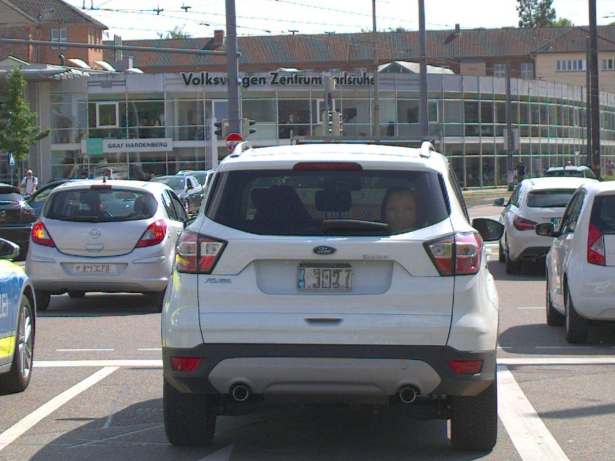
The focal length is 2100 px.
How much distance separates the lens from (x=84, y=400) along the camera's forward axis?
1418cm

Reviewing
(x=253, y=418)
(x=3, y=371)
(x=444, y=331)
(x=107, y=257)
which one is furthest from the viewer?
(x=107, y=257)

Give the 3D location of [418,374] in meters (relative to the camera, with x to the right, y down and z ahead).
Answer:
(0.55, 0.71, 10.48)

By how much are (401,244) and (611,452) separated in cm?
161

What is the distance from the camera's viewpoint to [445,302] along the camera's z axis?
415 inches

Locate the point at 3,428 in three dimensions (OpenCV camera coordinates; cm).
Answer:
(-183, 119, 1268)

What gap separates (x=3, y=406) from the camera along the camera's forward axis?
1374 cm

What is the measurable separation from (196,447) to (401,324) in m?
1.41

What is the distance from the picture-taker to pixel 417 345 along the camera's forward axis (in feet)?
34.4

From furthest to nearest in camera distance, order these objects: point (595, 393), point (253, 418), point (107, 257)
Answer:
point (107, 257) → point (595, 393) → point (253, 418)

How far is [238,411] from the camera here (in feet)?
37.2

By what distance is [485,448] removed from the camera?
36.2 feet

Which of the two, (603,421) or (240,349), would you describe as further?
(603,421)

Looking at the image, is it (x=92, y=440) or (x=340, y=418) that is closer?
(x=340, y=418)

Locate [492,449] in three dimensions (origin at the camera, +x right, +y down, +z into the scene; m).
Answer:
(0.96, 1.13, 11.02)

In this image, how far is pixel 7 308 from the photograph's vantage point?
43.6 feet

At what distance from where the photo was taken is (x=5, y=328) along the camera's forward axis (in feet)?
43.1

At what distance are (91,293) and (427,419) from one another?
12.9 metres

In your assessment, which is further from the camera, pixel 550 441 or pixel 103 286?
pixel 103 286

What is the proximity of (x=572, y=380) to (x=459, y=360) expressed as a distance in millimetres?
5503

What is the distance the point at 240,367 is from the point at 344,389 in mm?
529

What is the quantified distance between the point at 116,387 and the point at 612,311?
5.09 meters

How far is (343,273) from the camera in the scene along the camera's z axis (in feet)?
34.6
